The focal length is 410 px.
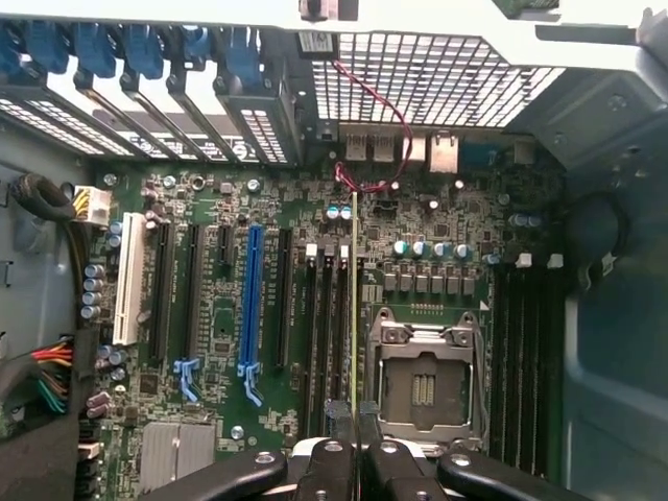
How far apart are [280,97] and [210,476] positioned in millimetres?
148

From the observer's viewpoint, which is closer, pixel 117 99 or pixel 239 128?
pixel 117 99

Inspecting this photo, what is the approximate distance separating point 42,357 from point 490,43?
0.272 m

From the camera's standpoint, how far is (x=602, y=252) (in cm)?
23.8

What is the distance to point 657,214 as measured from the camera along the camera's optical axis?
0.198 meters

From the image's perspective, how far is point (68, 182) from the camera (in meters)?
0.266

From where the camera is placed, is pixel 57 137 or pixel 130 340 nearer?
pixel 57 137

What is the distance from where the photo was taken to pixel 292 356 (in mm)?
274

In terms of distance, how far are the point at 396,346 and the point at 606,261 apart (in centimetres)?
13.3

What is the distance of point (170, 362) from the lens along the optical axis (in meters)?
0.275

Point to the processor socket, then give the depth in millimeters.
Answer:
[423, 382], 269 millimeters

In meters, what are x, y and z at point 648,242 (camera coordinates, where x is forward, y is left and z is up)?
(0.204, -0.158, 0.006)

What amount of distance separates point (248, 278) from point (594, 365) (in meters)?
0.220

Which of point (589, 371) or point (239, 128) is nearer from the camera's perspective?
point (239, 128)

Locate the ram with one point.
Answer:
[354, 304]

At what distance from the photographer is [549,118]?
0.694ft

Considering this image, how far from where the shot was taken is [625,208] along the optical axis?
0.720ft

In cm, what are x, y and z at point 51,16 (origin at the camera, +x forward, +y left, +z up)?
(13.4, 9.3, 7.9)

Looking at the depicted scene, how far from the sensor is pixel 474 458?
8.8cm
